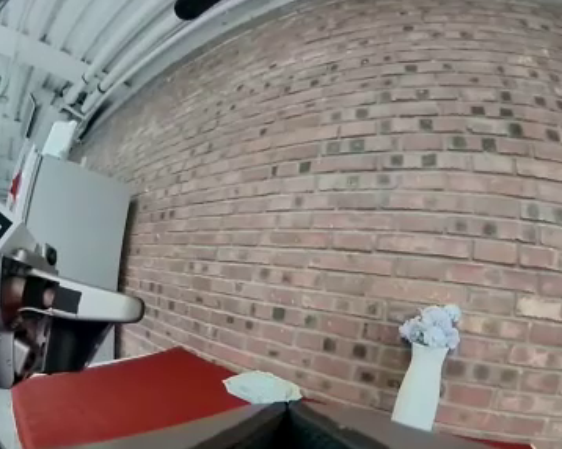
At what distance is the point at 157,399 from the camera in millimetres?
434

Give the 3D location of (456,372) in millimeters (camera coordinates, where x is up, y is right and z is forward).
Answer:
(-326, 423, 405)

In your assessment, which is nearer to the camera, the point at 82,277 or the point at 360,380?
the point at 360,380

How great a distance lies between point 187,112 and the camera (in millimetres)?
1248

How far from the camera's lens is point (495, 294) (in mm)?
422

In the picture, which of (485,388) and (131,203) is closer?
(485,388)

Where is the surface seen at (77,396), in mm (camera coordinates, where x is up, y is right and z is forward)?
(-363, -489, 354)

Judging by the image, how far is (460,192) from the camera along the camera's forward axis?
1.735 feet

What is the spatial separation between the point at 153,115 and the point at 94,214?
31.96 inches

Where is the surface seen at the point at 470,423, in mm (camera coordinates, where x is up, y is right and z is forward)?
(-444, 467, 340)

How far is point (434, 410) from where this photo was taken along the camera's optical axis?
1.089 feet

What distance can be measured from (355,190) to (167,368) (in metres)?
0.800

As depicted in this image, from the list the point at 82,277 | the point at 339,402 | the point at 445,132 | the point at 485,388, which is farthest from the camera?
the point at 82,277

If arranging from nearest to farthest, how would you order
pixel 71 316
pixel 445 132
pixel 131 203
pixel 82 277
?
pixel 71 316, pixel 445 132, pixel 82 277, pixel 131 203

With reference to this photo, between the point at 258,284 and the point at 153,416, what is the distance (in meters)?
0.478

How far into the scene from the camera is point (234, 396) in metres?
0.510

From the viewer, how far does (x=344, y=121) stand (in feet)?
2.459

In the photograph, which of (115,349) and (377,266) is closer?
(377,266)

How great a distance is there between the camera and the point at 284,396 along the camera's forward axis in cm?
47.1

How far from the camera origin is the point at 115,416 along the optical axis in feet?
1.069

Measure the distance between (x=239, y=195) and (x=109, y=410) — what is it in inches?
29.96

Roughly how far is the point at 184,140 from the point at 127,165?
63.4 cm

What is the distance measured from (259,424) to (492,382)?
638 mm
